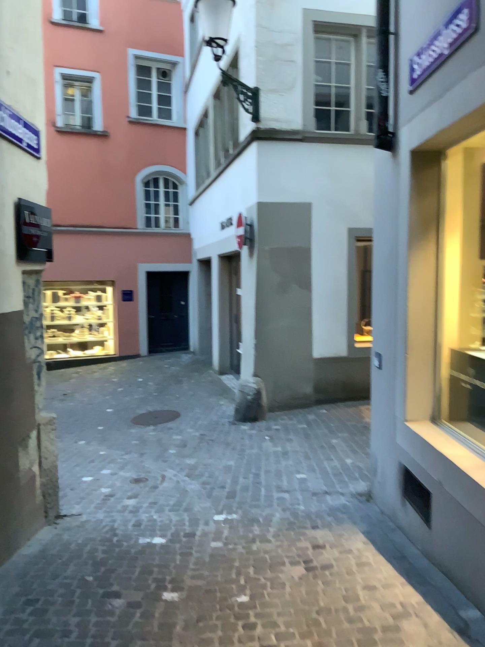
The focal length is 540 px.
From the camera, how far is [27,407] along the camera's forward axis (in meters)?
3.59

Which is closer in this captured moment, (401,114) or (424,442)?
(424,442)

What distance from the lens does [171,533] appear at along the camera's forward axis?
366cm

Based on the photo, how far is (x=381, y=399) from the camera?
3945mm

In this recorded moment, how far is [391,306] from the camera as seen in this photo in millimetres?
3637

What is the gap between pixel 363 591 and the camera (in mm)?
2691

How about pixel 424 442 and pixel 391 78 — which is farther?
pixel 391 78

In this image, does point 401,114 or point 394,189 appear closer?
point 401,114

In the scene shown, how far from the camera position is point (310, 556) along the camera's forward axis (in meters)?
3.19

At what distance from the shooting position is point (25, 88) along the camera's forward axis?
11.3ft

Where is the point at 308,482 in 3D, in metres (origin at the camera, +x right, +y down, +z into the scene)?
(0.57, 1.42, 4.63)

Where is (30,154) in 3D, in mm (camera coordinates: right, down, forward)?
(-1414, -1086, 3623)

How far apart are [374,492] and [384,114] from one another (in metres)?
2.74

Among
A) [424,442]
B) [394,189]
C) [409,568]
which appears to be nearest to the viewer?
[409,568]

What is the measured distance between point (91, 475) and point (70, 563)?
6.14ft

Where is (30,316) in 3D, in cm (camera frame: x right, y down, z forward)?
(-150, 0, 384)

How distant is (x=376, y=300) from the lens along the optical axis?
3975 millimetres

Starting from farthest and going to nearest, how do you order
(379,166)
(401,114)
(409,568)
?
1. (379,166)
2. (401,114)
3. (409,568)

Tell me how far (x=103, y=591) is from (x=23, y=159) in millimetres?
2686

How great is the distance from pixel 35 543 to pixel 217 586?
1.31 meters

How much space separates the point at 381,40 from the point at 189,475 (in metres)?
3.85

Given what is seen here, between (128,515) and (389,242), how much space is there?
2733 millimetres

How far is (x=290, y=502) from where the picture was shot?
4.21 m
